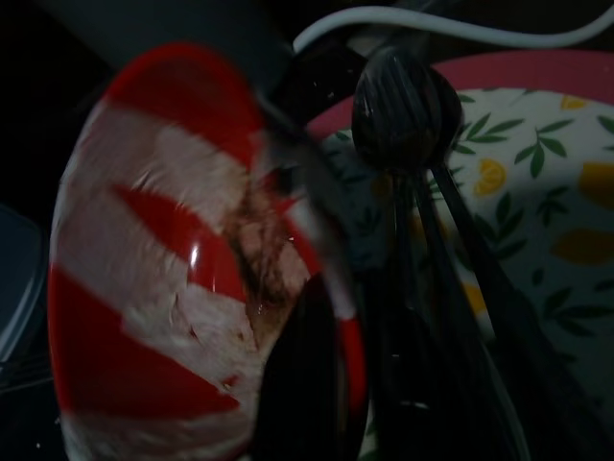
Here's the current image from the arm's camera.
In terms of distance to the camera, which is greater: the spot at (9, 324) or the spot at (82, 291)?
spot at (9, 324)
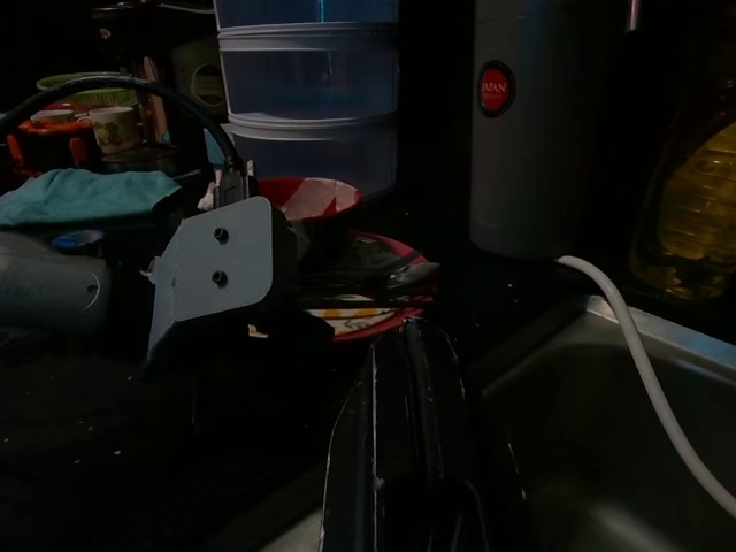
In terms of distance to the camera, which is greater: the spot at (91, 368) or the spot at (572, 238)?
spot at (572, 238)
